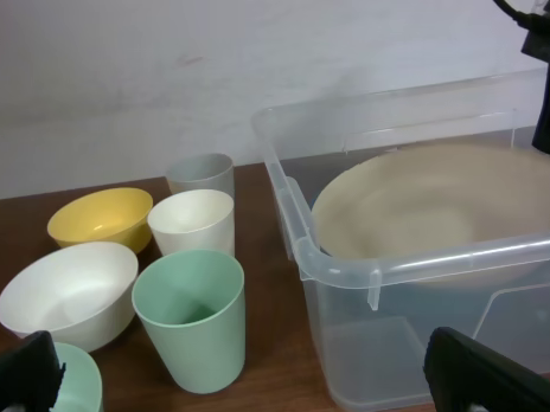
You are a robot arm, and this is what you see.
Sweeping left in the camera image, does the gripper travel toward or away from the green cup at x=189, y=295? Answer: Toward.
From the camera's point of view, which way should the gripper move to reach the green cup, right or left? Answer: Left.
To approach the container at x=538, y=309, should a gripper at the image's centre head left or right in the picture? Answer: Right.
